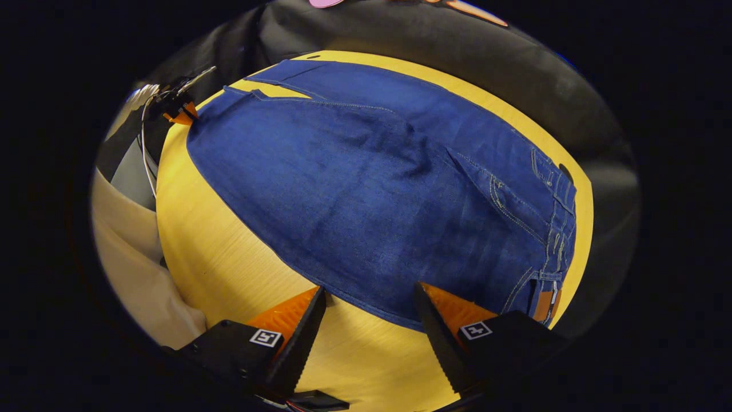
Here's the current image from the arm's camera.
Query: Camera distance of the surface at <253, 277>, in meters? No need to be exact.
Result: 0.16 m
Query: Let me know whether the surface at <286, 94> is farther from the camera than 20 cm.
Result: Yes
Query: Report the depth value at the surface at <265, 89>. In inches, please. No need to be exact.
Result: 11 in
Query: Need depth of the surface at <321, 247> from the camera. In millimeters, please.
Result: 160 mm
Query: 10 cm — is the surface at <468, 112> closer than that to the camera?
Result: No
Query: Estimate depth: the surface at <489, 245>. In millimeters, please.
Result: 152 mm
